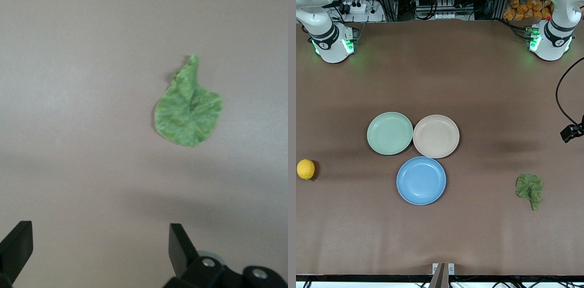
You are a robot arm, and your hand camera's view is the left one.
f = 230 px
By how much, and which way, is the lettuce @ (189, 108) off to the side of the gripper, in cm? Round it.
13 cm right, more or less.
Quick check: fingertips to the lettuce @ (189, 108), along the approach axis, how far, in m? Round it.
That'd be 0.23 m.
